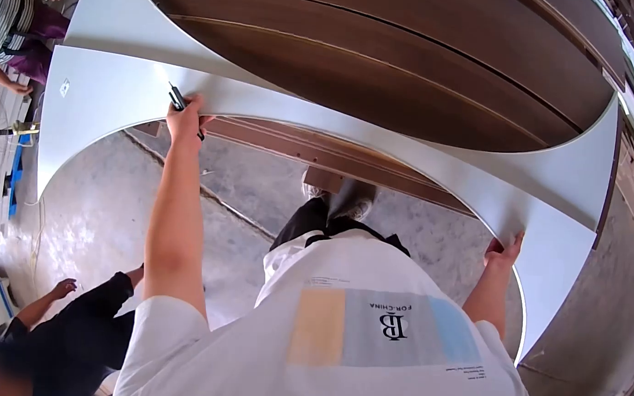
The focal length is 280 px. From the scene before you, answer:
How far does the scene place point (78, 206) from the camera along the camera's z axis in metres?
1.526

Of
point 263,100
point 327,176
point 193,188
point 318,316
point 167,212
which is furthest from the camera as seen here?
point 327,176

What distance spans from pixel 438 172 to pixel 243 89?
1.529 feet

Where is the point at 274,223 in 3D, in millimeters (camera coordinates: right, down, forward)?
(-231, 144, 1544)

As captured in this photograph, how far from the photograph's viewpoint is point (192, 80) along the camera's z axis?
1.746ft

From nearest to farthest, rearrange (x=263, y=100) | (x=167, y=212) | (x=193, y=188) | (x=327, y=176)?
(x=167, y=212) < (x=193, y=188) < (x=263, y=100) < (x=327, y=176)

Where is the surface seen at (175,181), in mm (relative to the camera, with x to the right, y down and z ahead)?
(-249, -26, 451)

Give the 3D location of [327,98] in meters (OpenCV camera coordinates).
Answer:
(0.024, -0.202, 0.553)

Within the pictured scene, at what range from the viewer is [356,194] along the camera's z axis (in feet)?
5.273

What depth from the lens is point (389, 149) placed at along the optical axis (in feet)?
1.914

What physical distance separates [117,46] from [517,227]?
1.158 meters

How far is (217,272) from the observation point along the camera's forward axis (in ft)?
5.138

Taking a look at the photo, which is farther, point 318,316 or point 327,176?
point 327,176

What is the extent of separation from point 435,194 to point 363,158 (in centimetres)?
20.8

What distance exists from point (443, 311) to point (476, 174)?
0.416 m

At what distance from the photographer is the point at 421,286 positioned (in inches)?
12.84

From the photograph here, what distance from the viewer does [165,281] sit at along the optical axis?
1.077ft

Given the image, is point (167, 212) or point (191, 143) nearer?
point (167, 212)

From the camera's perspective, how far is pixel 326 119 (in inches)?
22.43

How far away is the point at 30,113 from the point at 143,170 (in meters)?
1.364

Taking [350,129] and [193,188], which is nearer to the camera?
[193,188]

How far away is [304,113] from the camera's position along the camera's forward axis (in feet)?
1.858

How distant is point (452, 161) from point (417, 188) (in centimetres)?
11.8
